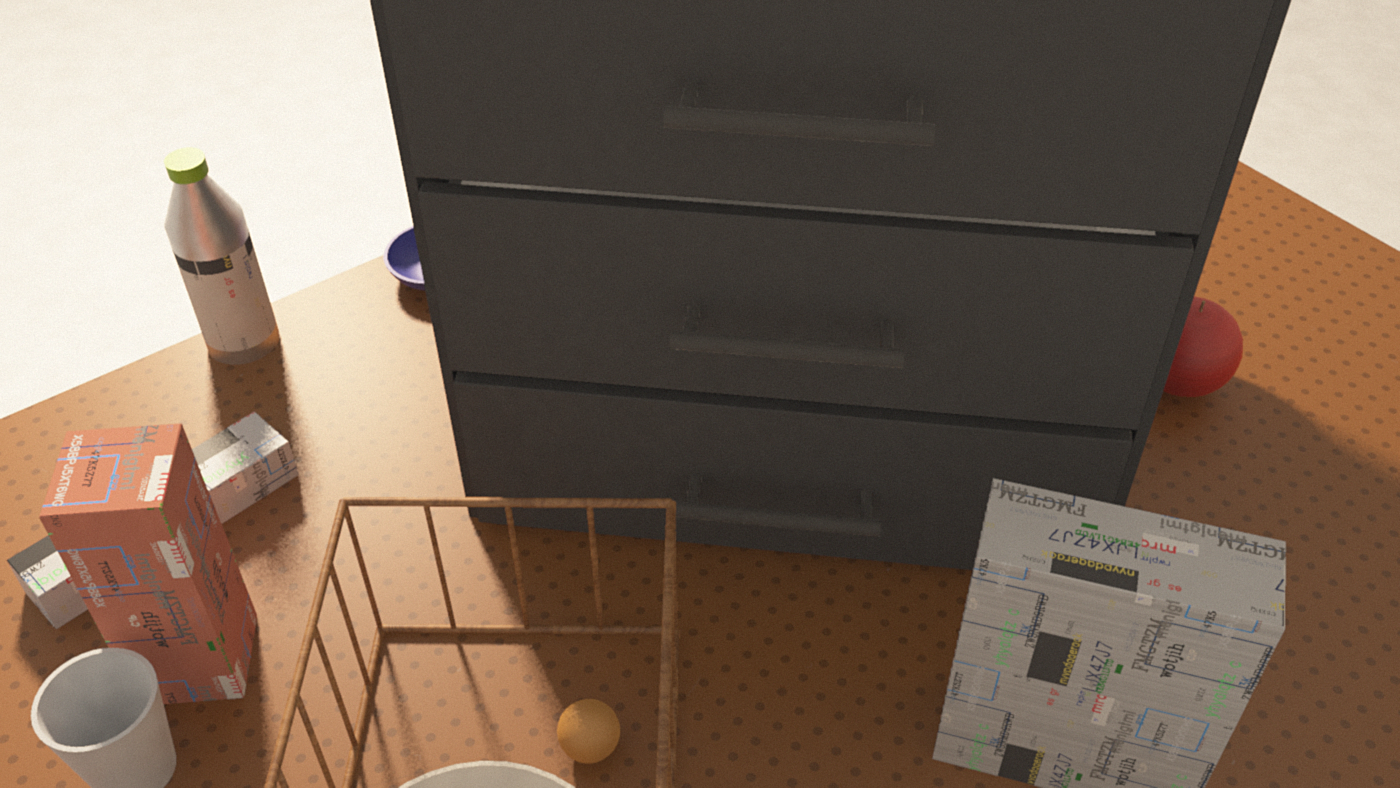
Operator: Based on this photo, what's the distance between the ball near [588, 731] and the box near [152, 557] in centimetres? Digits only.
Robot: 28.1
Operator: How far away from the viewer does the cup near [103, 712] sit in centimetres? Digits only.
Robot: 86.6
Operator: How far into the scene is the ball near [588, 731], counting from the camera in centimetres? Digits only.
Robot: 85.1
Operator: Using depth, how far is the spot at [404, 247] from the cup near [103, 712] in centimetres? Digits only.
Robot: 50.4
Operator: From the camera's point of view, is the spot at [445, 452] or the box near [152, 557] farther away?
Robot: spot at [445, 452]
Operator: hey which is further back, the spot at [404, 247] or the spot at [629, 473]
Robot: spot at [404, 247]
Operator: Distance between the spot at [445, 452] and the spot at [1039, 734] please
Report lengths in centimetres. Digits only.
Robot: 49.8
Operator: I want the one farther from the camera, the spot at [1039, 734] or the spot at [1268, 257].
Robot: spot at [1268, 257]
